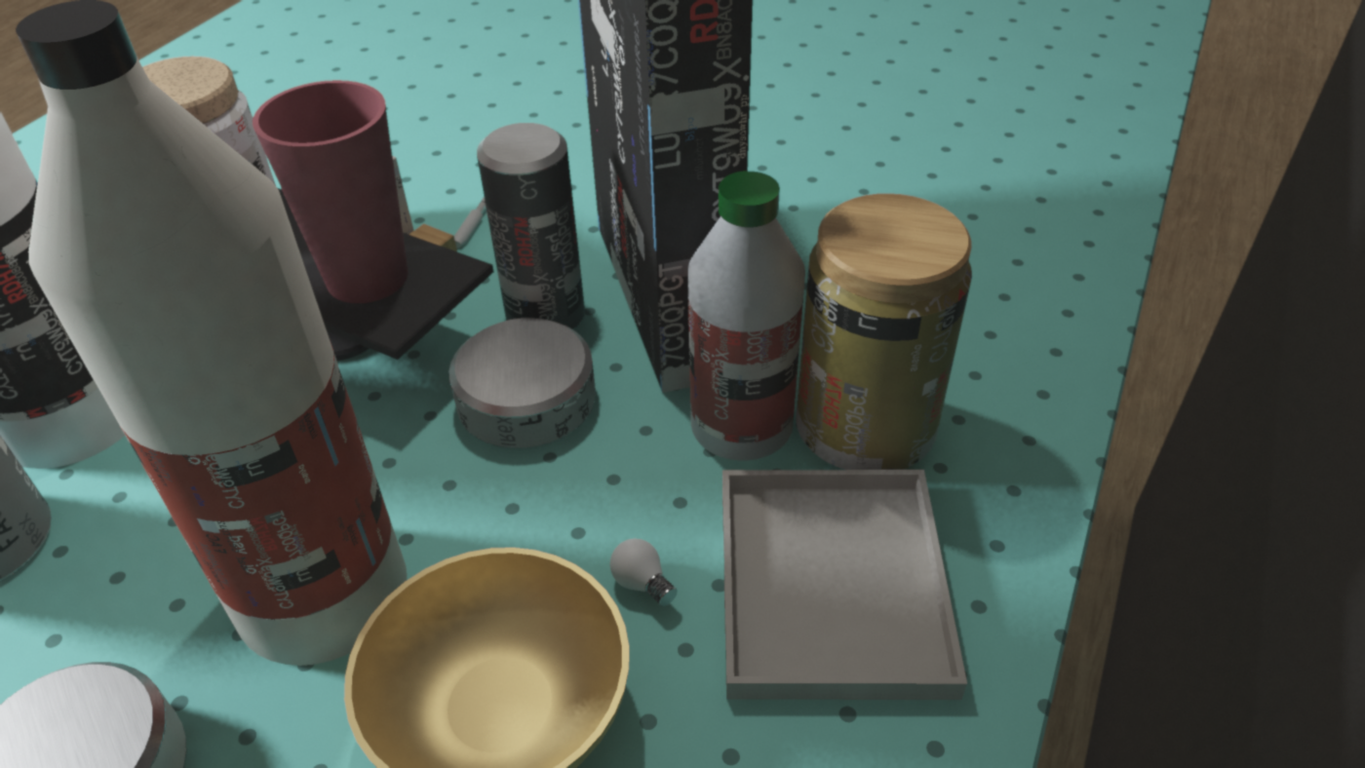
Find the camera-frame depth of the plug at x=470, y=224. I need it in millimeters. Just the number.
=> 764
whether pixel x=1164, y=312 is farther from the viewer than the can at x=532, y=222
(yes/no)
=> Yes
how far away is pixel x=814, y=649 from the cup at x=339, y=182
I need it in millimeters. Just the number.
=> 343
